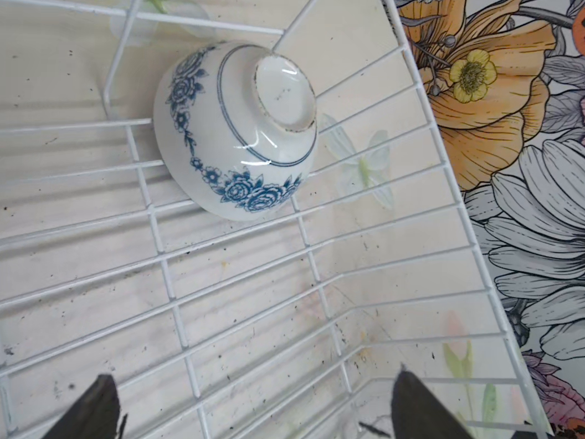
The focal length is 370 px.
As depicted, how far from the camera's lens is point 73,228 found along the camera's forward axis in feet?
0.65

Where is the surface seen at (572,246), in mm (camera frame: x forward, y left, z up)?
(508, -346, -28)

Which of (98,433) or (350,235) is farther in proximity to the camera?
(350,235)

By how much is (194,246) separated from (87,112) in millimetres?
103

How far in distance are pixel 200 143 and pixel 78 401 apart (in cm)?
13.1

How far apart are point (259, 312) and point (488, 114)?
1.394ft

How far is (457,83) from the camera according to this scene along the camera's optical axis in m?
0.53

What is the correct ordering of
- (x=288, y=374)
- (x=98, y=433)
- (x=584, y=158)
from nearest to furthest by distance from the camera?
(x=98, y=433), (x=288, y=374), (x=584, y=158)

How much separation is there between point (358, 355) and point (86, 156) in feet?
0.82

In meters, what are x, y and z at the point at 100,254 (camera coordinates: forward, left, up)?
(0.207, 0.111, -0.018)

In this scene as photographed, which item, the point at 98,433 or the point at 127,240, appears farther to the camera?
the point at 127,240

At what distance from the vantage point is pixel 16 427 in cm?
17.2

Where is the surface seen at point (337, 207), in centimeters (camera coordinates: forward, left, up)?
(34.5, -3.8, 1.2)

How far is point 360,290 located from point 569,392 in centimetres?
42.0

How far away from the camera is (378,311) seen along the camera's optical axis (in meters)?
0.35

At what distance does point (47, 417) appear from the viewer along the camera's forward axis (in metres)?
0.18

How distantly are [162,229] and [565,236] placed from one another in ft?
1.66

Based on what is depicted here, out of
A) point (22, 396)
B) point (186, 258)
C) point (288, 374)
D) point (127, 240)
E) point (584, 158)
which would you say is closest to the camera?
point (22, 396)

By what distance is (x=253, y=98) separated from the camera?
19.5 centimetres

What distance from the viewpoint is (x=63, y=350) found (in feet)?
0.62

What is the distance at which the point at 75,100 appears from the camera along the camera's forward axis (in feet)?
0.70

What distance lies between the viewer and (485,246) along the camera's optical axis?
1.902ft

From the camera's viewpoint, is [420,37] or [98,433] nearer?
[98,433]
